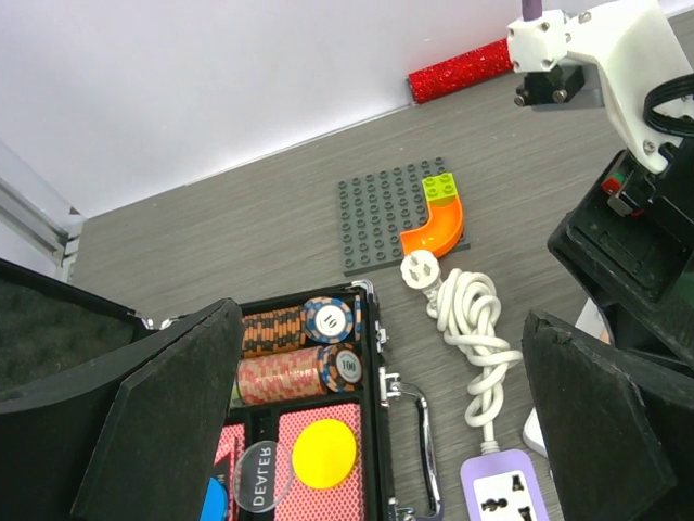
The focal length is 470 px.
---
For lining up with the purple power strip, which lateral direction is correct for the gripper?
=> right
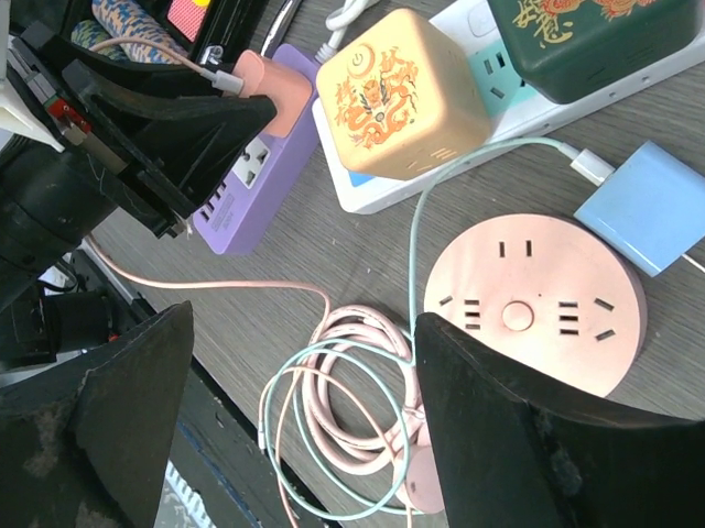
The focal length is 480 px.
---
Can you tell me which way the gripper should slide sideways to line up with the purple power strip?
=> left
